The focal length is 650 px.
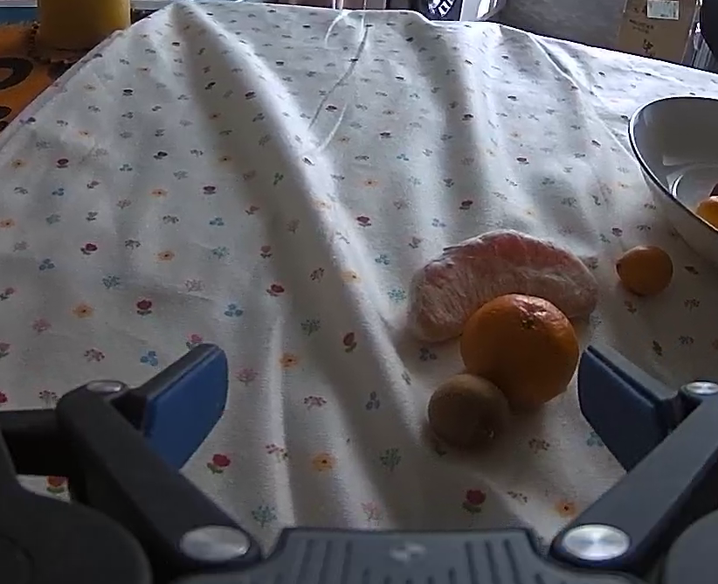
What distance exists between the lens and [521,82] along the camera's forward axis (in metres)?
0.47

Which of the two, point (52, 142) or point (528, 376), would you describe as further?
point (52, 142)

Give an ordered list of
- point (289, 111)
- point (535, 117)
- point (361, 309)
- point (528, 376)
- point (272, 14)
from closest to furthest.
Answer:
point (528, 376)
point (361, 309)
point (289, 111)
point (535, 117)
point (272, 14)

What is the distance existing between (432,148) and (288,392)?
19.7 cm

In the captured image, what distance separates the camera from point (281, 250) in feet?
0.96

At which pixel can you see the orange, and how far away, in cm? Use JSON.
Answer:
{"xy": [520, 348], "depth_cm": 22.2}

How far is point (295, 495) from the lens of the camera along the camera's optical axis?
205 millimetres

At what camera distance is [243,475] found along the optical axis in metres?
0.21

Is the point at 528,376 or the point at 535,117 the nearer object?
the point at 528,376

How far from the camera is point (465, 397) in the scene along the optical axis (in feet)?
0.70

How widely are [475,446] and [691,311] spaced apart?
5.56 inches

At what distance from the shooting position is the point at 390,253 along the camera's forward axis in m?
0.30

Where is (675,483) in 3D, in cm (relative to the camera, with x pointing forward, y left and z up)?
(7.1, -3.8, -2.5)

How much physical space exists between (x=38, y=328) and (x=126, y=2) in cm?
33.9

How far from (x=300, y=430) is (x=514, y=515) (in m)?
0.08

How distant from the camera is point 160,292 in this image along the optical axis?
0.870 ft

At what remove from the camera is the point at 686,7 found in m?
2.08

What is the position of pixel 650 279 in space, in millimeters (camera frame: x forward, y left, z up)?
(283, -136, 3)
